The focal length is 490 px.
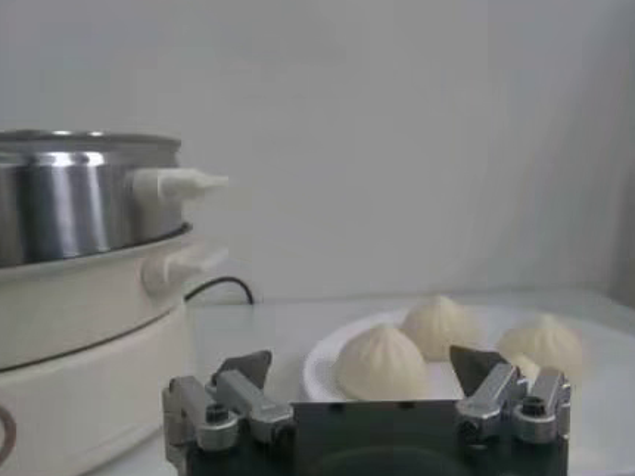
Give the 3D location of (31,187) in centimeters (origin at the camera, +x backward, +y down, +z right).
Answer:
(-28.4, -2.8, -16.1)

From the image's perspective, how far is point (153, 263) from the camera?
344 millimetres

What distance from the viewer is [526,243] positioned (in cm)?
71.6

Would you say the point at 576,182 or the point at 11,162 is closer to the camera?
the point at 11,162

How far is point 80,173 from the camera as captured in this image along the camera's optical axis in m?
0.305

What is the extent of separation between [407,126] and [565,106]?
0.774 ft

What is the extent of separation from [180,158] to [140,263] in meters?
0.382

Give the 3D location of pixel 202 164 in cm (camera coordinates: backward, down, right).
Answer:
(-69.6, -10.3, -16.0)

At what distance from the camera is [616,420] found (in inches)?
13.42

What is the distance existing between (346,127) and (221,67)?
189mm

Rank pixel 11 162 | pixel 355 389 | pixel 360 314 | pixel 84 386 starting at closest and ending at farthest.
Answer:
1. pixel 11 162
2. pixel 84 386
3. pixel 355 389
4. pixel 360 314

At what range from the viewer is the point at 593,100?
2.269 feet

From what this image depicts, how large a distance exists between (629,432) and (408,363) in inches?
6.51

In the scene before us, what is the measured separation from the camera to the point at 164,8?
2.198 feet

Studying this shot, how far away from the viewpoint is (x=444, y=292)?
72.4 cm

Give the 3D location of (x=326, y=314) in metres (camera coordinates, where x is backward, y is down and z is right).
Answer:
(-0.649, 0.103, 0.013)

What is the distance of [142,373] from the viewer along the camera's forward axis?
0.345m

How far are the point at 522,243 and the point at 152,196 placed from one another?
0.570 meters

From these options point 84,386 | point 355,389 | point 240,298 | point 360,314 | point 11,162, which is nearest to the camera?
point 11,162

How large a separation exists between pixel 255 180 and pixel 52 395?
44.6cm

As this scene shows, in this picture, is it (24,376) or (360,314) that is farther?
(360,314)

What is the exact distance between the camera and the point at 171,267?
1.132 feet
